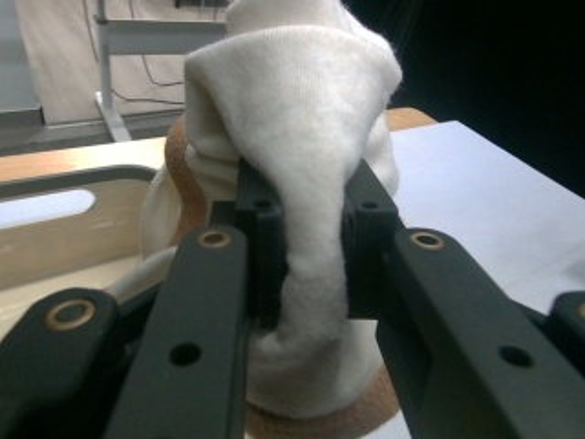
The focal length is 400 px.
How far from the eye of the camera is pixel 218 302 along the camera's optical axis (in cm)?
6.3

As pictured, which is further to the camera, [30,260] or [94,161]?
[94,161]

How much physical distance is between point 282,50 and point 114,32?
185.3 cm

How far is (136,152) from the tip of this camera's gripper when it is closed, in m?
0.433

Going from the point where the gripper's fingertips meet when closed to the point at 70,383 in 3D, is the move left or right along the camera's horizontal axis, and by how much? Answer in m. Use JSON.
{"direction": "left", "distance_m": 0.027}

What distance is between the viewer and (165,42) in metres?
1.726

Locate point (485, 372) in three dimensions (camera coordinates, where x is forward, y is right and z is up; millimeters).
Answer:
(52, 25, -20)

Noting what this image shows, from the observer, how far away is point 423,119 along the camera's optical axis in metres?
0.802

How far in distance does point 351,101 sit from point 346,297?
0.048m

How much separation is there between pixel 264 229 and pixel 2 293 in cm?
29.5

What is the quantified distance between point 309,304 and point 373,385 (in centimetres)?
3.2

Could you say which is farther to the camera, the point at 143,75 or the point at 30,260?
the point at 143,75

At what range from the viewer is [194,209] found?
0.133 m

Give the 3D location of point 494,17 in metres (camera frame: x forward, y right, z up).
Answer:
(1.076, 0.534, 0.536)

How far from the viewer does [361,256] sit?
88 mm

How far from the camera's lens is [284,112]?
0.095 metres

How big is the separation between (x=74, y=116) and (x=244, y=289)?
1.996 meters

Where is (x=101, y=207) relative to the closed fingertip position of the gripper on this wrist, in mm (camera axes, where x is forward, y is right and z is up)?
(194, -148, 5)

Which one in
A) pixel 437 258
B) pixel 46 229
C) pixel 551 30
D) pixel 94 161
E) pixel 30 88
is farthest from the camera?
pixel 30 88

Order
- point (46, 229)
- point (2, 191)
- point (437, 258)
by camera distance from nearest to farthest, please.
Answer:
point (437, 258) < point (2, 191) < point (46, 229)

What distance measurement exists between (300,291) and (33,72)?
243.5cm

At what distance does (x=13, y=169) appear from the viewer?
16.74 inches

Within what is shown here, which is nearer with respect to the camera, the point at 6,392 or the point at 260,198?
the point at 6,392

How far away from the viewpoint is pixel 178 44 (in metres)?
1.752

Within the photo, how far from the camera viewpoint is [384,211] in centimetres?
8.6

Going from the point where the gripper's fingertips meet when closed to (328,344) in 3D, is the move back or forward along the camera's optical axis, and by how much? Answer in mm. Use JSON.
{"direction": "back", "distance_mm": 20}

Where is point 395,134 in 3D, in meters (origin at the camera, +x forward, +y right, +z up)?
(0.659, 0.168, 0.139)
